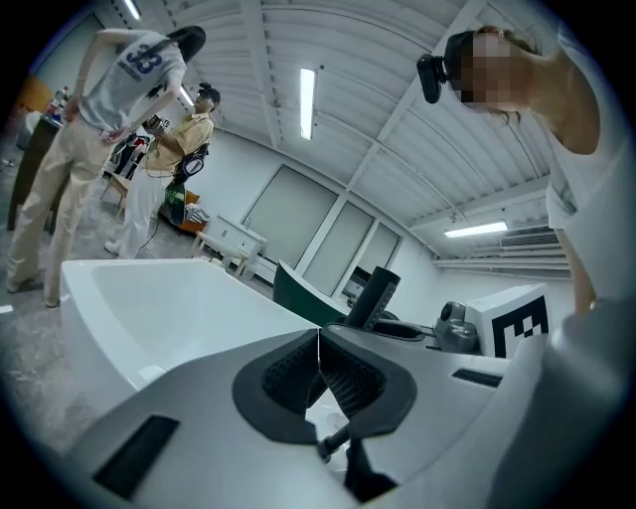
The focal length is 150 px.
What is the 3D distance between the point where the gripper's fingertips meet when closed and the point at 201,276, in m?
0.88

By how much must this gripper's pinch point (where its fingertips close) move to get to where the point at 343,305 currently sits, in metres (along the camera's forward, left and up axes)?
(3.198, -0.577, -1.105)

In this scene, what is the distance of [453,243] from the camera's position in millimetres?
2732

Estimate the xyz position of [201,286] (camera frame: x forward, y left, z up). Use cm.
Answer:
(69.7, 63.9, -17.5)

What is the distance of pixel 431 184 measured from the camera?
1.72 metres

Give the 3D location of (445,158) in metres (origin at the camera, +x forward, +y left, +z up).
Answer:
(1.427, -1.697, 1.283)

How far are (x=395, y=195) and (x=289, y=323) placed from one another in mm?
3085

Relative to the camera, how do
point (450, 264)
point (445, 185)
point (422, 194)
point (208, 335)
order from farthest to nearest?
point (450, 264)
point (422, 194)
point (445, 185)
point (208, 335)

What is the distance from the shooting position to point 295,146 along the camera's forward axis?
2955 millimetres

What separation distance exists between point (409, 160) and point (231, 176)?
3.74 meters

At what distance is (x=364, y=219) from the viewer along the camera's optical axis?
3418mm

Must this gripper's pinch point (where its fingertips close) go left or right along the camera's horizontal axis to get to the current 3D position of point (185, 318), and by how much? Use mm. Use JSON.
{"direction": "left", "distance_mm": 674}

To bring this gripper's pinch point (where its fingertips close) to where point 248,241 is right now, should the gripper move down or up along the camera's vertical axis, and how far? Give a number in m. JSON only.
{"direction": "up", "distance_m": 0.312}

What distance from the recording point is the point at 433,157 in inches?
60.60

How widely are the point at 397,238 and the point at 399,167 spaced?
1.89 meters

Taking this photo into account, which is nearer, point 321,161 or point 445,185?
point 445,185

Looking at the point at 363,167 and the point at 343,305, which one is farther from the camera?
the point at 343,305

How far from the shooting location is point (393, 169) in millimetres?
2203

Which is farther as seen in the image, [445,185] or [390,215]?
[390,215]

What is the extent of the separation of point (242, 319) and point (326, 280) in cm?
264.6

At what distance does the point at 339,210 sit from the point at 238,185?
2446 millimetres

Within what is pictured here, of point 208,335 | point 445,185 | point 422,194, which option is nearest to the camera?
point 208,335

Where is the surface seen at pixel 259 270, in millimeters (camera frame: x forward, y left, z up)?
(3111, 1245, -342)

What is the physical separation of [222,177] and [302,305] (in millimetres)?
3566

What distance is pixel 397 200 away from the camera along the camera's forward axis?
2.85 metres

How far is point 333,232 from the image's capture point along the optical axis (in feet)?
10.96

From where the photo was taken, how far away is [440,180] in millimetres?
1786
